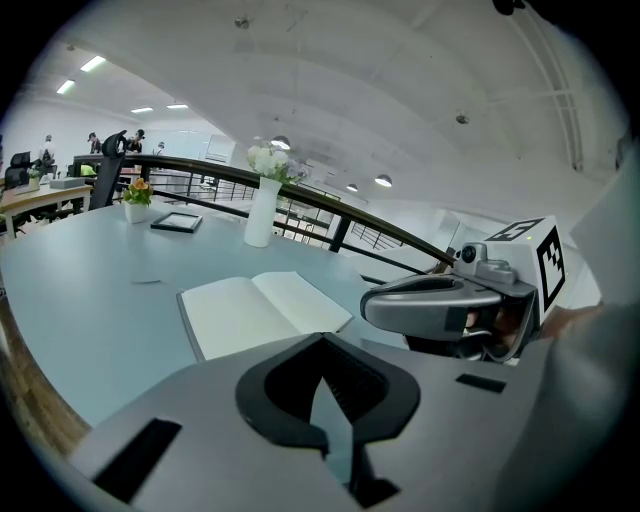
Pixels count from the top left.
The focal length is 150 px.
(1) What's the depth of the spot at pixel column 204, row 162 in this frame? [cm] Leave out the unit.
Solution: 63.0
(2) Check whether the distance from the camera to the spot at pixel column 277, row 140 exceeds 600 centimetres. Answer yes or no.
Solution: No
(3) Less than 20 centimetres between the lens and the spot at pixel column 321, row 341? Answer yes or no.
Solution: Yes
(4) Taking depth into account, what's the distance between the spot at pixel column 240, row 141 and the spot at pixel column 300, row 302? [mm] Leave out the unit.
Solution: 4666
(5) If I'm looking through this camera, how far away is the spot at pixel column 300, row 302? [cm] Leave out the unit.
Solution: 32.3
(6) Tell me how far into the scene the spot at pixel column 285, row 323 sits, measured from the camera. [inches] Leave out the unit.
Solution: 9.7
